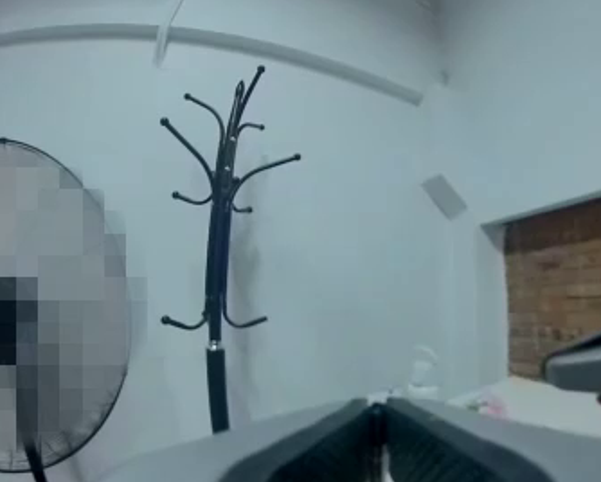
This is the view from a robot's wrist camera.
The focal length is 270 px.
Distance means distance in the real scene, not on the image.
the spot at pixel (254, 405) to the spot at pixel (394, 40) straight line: 176 cm
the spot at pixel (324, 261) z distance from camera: 98 cm
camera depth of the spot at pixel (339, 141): 108 cm
